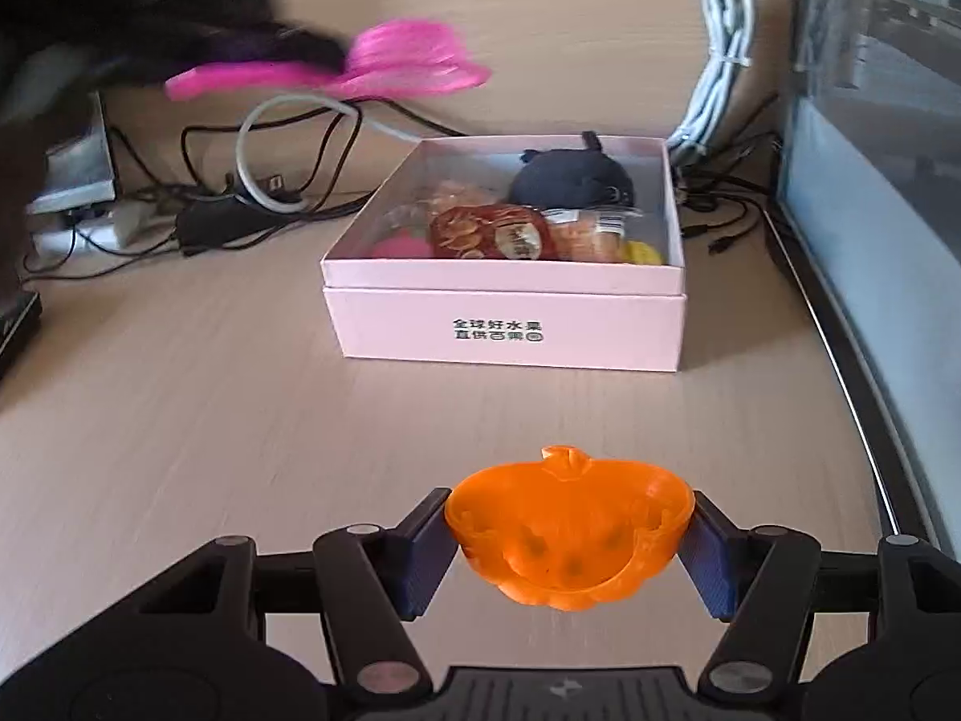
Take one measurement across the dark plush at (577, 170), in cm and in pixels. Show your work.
Physical size ~ 7.7 cm
Opposite edges: (516, 173), (625, 168)
Size in pixels = sqrt((625 - 516)**2 + (173 - 168)**2) = 109 px
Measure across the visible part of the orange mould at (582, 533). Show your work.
Physical size ~ 4.7 cm
Opposite edges: (445, 504), (676, 553)
Size in pixels = sqrt((676 - 445)**2 + (553 - 504)**2) = 236 px
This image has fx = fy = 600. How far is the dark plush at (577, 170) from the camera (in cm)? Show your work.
Depth = focal length * physical size / size in pixels = 600 * 7.7 / 109 = 42.4 cm
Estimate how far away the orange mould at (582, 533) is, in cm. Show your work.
Depth = focal length * physical size / size in pixels = 600 * 4.7 / 236 = 11.9 cm
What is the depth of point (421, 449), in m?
0.296
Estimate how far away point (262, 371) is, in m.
0.343
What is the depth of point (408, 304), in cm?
31.8
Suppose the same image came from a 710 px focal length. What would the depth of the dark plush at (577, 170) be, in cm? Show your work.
Depth = focal length * physical size / size in pixels = 710 * 7.7 / 109 = 50.2 cm
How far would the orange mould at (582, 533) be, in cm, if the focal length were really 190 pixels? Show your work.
Depth = focal length * physical size / size in pixels = 190 * 4.7 / 236 = 3.8 cm
